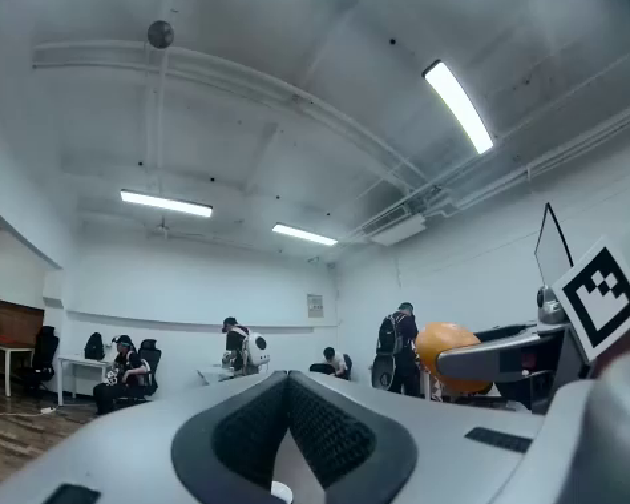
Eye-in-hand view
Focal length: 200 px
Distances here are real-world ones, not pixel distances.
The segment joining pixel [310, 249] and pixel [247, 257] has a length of 5.3ft.
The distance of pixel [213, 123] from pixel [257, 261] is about 10.3ft.
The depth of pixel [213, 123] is 7.1ft.
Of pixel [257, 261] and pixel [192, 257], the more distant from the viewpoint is pixel [257, 261].
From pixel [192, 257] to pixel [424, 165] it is 15.7ft.
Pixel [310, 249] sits 17.1ft from the camera.
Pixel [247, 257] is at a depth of 14.9ft.
